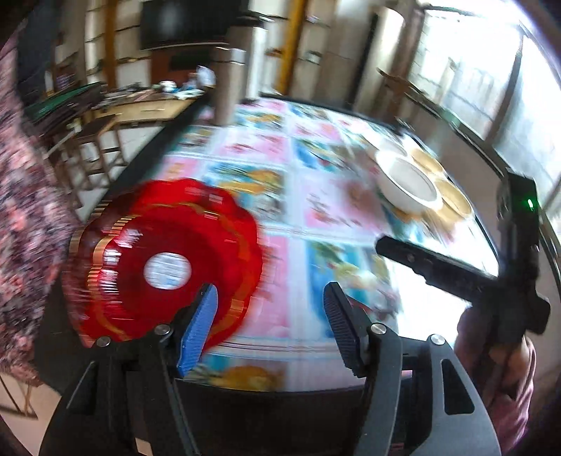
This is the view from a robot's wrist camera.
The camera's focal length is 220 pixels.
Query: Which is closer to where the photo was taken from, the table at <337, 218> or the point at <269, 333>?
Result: The point at <269, 333>.
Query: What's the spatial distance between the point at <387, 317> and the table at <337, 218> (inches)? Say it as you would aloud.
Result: Six inches.
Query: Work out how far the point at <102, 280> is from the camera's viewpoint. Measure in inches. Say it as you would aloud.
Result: Six inches.
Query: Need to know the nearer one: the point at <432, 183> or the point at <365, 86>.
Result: The point at <432, 183>.
